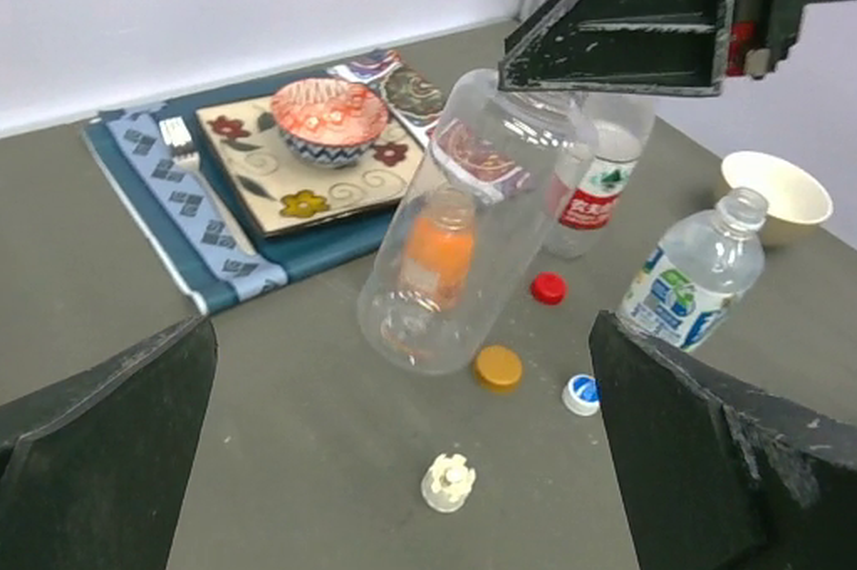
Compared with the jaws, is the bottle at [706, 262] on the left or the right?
Right, no doubt.
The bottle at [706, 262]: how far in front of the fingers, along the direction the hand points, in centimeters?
I'd say 20.5 cm.
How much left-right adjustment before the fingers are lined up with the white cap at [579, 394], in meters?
Should be 0.145 m to the right.
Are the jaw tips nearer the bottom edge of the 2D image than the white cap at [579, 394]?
No.
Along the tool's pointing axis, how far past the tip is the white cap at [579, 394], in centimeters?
Close to 16.8 cm.
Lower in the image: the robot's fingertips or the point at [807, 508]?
The point at [807, 508] is lower in the image.
